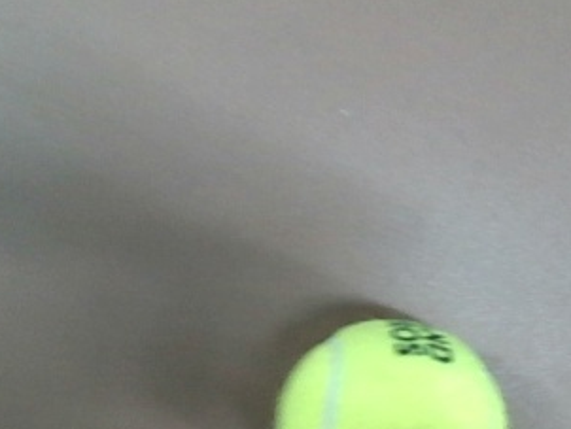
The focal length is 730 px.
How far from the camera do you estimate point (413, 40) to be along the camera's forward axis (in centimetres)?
25.4

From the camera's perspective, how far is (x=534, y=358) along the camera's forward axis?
245 mm

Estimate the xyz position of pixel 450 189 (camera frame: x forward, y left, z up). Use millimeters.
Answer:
(250, -57, 9)

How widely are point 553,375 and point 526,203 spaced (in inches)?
2.42

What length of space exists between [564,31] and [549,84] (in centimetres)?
1.9

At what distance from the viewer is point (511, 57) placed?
9.91 inches

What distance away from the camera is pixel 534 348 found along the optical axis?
0.245m

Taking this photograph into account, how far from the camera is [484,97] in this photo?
0.825ft

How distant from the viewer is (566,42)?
251 mm

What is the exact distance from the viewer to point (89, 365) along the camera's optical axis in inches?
10.03

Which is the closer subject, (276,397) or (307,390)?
(307,390)

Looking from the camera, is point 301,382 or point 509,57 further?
point 509,57

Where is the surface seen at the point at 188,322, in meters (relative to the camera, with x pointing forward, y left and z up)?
(0.253, 0.032, -0.037)

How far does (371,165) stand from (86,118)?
9.6 cm

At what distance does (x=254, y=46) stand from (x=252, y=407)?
0.122 metres

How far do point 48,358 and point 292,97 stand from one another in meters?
0.120

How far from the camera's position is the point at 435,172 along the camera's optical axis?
0.824 ft

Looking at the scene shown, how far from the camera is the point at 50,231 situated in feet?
0.848

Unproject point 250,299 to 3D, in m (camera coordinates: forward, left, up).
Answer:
(0.253, 0.011, -0.029)

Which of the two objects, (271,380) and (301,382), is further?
(271,380)

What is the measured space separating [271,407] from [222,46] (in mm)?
123
